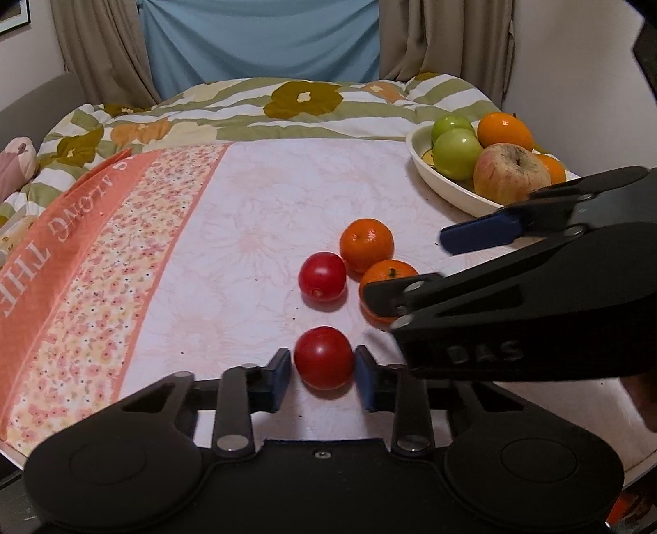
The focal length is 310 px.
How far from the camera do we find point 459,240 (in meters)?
0.157

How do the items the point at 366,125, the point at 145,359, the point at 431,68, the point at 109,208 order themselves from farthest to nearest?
the point at 431,68 > the point at 366,125 > the point at 109,208 > the point at 145,359

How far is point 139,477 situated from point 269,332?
0.463ft

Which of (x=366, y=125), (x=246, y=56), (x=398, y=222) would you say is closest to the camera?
(x=398, y=222)

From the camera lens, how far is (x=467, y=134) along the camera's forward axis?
0.813 ft

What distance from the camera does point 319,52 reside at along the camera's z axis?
116.1 cm

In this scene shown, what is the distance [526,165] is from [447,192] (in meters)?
0.075

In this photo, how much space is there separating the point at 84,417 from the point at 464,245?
25.8 centimetres

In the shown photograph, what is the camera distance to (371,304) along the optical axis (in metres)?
0.144

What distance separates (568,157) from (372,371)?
1.229 m

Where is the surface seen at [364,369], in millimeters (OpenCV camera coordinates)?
(17, 34, 120)

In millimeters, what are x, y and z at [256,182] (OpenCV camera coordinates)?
(-67, -104, 290)

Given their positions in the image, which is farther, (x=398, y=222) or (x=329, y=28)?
(x=329, y=28)

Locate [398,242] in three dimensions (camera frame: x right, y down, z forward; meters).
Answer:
(0.058, -0.033, 0.231)

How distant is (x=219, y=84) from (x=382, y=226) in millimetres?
1218

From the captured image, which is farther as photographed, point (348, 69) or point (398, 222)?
point (348, 69)

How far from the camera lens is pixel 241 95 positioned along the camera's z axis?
0.929 m

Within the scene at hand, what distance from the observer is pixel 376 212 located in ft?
0.835

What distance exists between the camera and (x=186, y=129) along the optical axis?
0.809 m

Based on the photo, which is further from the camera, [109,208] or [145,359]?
[109,208]

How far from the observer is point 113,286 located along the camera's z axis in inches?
8.24

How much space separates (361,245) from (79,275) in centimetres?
25.3

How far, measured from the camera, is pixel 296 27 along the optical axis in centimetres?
105.4
